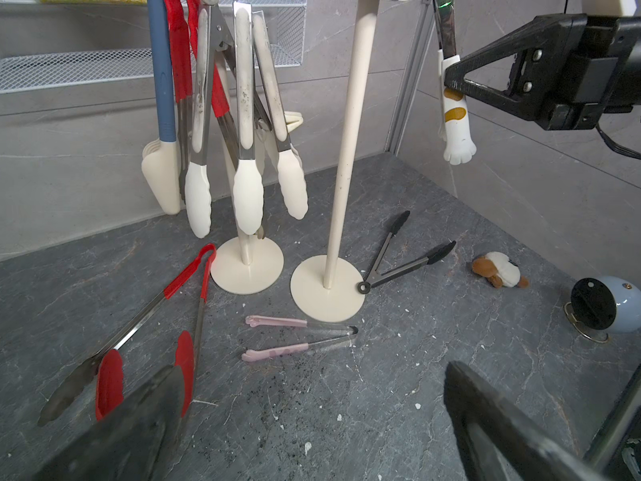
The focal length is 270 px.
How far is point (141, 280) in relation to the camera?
1.574 feet

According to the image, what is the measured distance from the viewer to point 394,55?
714mm

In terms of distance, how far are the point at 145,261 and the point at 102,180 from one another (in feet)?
0.573

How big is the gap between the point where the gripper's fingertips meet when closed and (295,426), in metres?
0.319

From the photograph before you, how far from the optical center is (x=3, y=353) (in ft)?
1.244

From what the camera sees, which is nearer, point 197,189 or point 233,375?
point 197,189

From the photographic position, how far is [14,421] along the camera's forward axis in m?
0.331

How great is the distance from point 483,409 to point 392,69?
0.838 meters

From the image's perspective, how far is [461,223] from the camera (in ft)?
2.213

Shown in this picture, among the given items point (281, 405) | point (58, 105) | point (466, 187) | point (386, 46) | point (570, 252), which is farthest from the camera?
point (466, 187)

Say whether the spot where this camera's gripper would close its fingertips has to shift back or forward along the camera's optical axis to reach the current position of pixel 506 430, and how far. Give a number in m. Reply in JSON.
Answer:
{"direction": "back", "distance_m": 0.027}

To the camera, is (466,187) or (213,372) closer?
(213,372)

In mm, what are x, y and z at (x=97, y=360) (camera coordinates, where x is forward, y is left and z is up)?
(371, 310, -156)

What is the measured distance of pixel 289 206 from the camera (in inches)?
14.62

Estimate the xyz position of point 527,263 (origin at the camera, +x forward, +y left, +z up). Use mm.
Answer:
(599, -447, -45)

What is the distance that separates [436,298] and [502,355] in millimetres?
124

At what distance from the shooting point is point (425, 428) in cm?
37.2

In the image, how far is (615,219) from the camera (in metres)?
0.544

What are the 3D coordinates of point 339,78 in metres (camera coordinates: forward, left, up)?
(0.674, -0.049, 0.387)

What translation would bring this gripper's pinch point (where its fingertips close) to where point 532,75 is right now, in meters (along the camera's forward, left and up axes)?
(0.115, -0.169, 0.168)

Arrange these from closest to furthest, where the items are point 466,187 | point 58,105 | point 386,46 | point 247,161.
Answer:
point 247,161
point 58,105
point 386,46
point 466,187

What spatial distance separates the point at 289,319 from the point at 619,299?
515mm

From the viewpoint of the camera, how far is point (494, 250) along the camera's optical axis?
616 millimetres

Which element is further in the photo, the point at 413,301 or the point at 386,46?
the point at 386,46

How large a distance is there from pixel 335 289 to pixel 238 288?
17.6 cm

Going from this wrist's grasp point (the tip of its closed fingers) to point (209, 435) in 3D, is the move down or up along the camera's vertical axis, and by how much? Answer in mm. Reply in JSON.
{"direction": "down", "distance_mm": 182}

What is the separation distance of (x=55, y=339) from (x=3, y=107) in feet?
1.112
